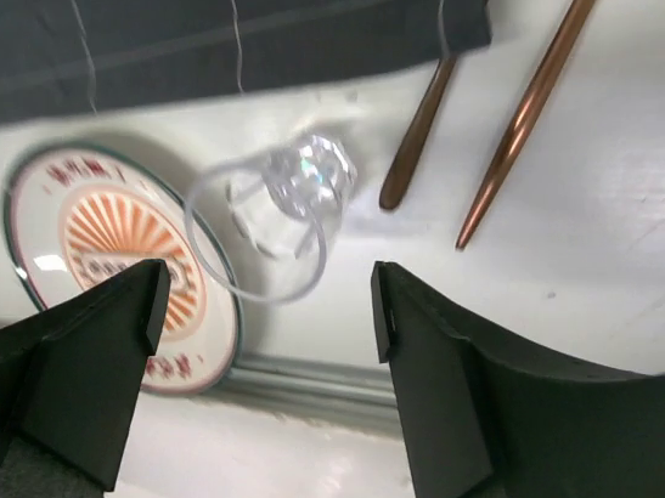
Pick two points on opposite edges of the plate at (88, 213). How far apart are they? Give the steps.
Actual span ≈ 19.1 cm
Edges: (11, 177), (237, 347)
Span in pixels = √((237 - 11)² + (347 - 177)²) = 283 px
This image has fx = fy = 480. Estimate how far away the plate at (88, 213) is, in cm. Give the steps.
Depth = focal length · actual span / span in pixels = 480 · 19.1 / 283 = 32.4 cm
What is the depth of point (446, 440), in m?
0.09
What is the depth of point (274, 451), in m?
0.35
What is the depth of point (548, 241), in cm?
21.4
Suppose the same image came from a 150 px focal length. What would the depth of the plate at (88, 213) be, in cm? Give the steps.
Depth = focal length · actual span / span in pixels = 150 · 19.1 / 283 = 10.1 cm
